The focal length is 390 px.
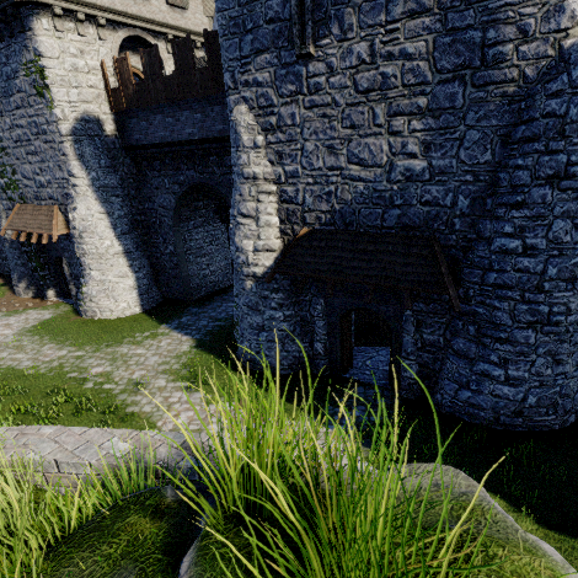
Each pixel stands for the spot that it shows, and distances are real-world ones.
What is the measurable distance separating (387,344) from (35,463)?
541 inches

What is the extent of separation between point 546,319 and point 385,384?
573 centimetres

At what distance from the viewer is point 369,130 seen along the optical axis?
35.9 ft

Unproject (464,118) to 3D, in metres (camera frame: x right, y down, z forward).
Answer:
(4.24, -4.07, 9.53)

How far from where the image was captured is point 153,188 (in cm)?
2195

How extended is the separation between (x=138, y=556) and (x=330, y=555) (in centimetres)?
124

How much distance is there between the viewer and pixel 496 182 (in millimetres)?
9463

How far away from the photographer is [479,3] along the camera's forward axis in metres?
8.76

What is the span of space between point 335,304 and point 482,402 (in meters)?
5.47

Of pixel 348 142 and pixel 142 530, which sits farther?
pixel 348 142

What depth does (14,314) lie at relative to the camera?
23505 mm

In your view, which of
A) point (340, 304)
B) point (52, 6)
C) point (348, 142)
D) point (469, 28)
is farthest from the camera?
point (52, 6)

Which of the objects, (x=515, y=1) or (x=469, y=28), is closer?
(x=515, y=1)

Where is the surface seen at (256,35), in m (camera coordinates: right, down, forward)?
(-0.91, -7.37, 12.10)

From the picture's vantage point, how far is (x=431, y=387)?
39.8ft

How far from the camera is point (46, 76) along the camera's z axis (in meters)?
18.7

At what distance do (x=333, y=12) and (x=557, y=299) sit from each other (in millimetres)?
9120

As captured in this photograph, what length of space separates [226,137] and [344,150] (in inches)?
299

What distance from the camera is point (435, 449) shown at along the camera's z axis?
30.8 feet

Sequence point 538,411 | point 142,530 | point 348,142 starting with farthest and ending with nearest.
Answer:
point 348,142 > point 538,411 > point 142,530

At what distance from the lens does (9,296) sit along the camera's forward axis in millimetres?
26672

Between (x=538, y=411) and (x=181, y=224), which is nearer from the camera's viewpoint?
(x=538, y=411)

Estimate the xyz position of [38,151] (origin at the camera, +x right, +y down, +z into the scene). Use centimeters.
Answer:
(-1247, -679, 2103)
